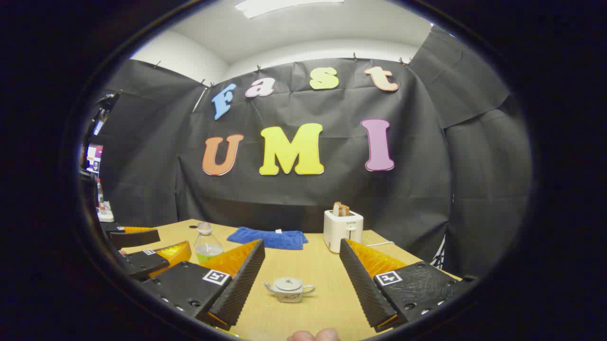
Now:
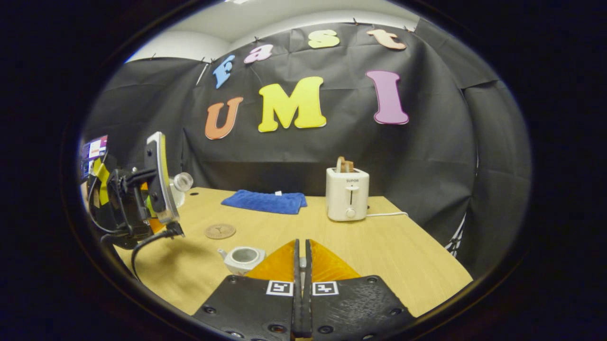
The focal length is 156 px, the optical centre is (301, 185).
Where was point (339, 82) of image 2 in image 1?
[336, 130]
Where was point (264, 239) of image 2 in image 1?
[283, 272]
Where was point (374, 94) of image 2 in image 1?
[366, 143]
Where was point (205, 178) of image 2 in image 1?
[200, 210]
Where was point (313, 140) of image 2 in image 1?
[311, 186]
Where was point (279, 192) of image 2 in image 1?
[279, 230]
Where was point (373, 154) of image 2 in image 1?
[364, 196]
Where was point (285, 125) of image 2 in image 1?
[286, 170]
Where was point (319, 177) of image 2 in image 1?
[315, 216]
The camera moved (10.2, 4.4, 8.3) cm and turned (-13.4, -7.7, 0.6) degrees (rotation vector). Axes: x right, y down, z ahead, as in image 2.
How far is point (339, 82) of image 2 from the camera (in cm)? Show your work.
Same point in image 1: (336, 130)
Lens distortion: too large to triangulate
Depth by eye ≈ 57.6 cm
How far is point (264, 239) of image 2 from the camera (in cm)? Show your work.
Same point in image 1: (283, 272)
Lens distortion: too large to triangulate
Depth by eye ≈ 36.5 cm
